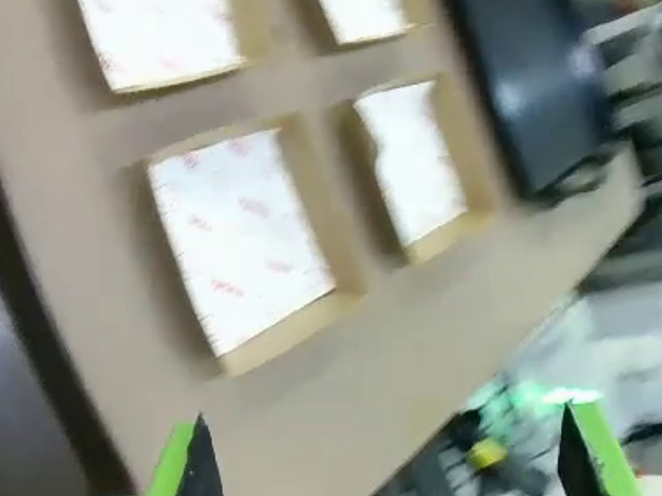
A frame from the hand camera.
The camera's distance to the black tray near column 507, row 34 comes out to 68 centimetres.
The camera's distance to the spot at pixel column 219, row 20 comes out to 45 centimetres.
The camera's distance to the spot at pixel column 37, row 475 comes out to 32 centimetres.
